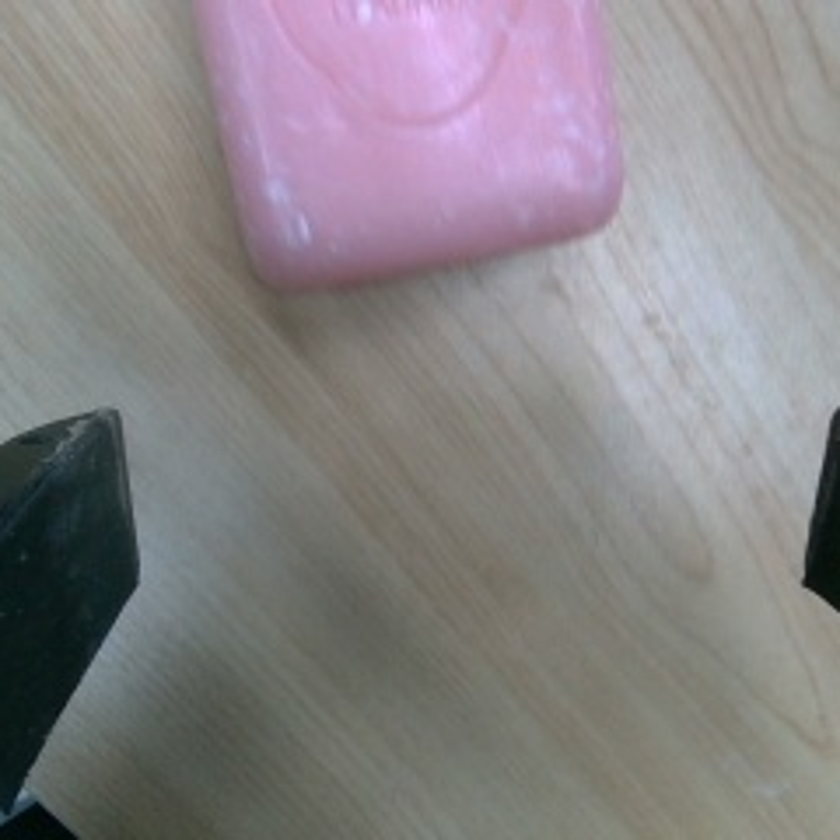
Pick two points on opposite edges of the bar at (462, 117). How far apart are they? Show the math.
True size ≈ 5.0 cm
Edge pixels: (227, 148), (612, 98)
Apparent size = √((612 − 227)² + (148 − 98)²) = 388 px
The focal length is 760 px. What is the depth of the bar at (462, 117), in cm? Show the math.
Depth = focal length × true size / apparent size = 760 × 5.0 / 388 = 9.8 cm
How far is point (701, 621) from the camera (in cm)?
14.6
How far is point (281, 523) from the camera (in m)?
0.134
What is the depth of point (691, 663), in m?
0.147
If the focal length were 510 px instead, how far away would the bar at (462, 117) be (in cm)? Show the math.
Depth = focal length × true size / apparent size = 510 × 5.0 / 388 = 6.6 cm
